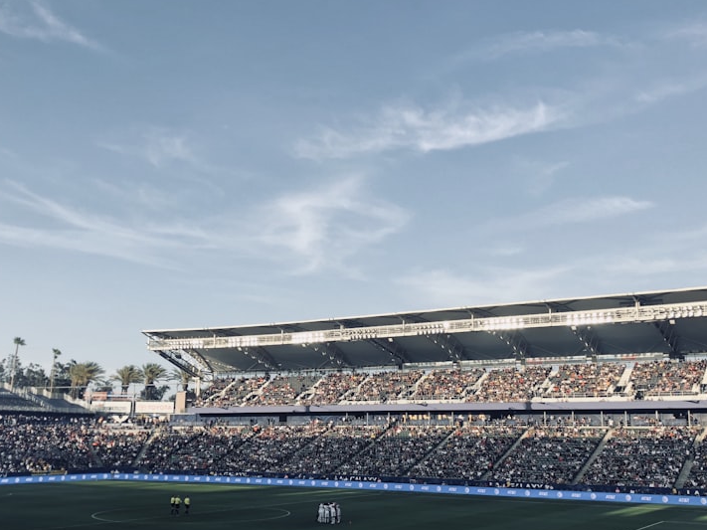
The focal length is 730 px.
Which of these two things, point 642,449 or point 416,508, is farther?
point 642,449

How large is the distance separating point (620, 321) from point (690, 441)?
45.0 ft

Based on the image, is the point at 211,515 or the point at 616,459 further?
the point at 616,459

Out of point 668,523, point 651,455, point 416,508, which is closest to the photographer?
point 668,523

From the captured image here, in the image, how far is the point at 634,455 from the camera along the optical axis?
6881 centimetres

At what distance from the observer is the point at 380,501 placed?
62.7 m

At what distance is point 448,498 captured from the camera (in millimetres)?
65674

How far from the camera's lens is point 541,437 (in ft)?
254

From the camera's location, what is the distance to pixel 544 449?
74530 mm

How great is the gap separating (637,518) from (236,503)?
3171 centimetres

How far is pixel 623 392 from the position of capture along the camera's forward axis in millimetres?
76787

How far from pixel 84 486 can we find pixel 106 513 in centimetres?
2474

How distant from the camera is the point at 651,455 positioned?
68.1 meters

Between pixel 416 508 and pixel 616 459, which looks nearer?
pixel 416 508

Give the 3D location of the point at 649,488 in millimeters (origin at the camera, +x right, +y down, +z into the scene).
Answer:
(25812, 19501, 62572)

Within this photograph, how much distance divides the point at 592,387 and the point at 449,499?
23.6 meters

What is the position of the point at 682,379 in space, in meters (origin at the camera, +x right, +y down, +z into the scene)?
(34.25, 11.92, 75.01)

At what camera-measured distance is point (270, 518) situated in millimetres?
51631

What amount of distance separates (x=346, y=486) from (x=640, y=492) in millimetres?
28966

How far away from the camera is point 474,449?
7817cm

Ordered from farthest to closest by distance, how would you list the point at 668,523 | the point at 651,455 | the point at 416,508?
the point at 651,455 → the point at 416,508 → the point at 668,523

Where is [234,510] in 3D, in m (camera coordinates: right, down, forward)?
(-9.18, 18.94, 56.10)

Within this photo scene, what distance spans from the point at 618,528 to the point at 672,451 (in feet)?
82.2
